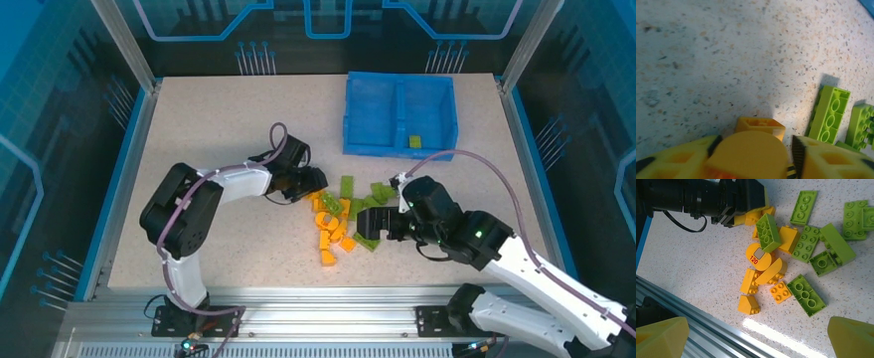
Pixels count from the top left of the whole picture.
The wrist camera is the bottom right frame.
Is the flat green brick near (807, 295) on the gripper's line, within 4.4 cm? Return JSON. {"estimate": false}
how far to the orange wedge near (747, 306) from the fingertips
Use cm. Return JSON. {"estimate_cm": 18.0}
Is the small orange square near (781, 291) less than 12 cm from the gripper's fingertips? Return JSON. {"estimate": false}
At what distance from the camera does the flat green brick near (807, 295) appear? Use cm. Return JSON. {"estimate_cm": 23.5}
